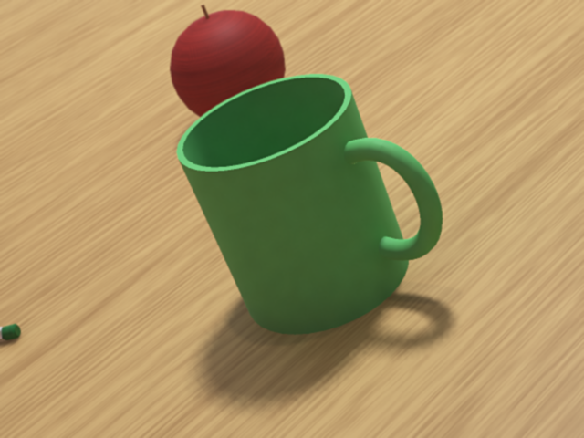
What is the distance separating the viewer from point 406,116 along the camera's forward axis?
2.082 ft

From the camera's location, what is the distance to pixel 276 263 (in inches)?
18.07

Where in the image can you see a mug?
[305,203]

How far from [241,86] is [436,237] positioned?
26.4cm

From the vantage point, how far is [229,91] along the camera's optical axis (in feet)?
2.22

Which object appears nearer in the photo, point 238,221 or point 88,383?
point 238,221

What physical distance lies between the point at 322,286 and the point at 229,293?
8.3 cm

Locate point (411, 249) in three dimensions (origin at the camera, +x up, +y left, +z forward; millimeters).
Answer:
(-14, -54, 459)

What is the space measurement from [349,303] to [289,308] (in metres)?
0.03

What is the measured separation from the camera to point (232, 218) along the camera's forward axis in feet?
1.49

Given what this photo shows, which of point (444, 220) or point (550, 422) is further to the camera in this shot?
point (444, 220)

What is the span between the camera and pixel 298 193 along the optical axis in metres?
0.44

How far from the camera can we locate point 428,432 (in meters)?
0.40

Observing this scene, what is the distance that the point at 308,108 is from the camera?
1.654ft

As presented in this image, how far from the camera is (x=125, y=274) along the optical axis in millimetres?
589

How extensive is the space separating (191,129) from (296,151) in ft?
0.25

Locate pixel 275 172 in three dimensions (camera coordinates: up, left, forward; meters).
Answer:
(0.020, 0.007, 0.434)

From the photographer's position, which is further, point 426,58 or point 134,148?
point 134,148
